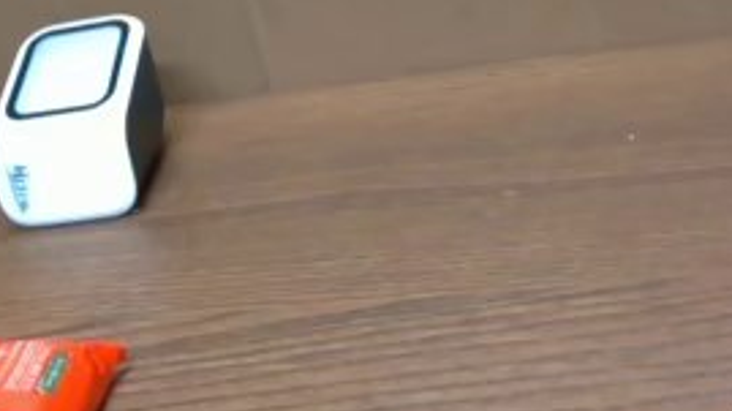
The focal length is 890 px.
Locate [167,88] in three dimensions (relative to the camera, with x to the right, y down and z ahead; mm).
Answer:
(-155, -91, 675)

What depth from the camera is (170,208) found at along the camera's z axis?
0.534m

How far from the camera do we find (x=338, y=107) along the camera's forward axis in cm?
62.0

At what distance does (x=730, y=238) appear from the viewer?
42.2 centimetres

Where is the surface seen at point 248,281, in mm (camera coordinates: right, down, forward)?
(-61, 38, 455)

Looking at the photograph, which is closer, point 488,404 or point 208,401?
point 488,404

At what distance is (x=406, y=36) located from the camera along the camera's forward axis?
0.634 metres

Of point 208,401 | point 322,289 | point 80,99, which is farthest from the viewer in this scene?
point 80,99

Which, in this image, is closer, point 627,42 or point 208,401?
point 208,401

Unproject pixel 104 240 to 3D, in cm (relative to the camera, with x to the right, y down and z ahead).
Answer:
(-15.4, 2.1, 51.5)

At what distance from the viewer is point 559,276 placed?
41.8cm

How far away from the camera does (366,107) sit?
0.612 meters

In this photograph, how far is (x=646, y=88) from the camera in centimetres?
56.5

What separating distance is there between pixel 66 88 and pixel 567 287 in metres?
0.323

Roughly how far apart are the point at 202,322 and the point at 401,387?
0.368 ft

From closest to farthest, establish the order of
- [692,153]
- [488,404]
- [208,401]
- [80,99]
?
1. [488,404]
2. [208,401]
3. [692,153]
4. [80,99]

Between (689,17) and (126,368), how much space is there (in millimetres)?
436

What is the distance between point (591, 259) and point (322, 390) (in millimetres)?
142

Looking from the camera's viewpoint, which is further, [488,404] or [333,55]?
[333,55]

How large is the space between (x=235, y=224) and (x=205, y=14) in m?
0.207

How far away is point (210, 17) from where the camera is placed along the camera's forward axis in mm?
640

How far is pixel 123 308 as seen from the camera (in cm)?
45.1

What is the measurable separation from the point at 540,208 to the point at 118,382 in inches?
8.97
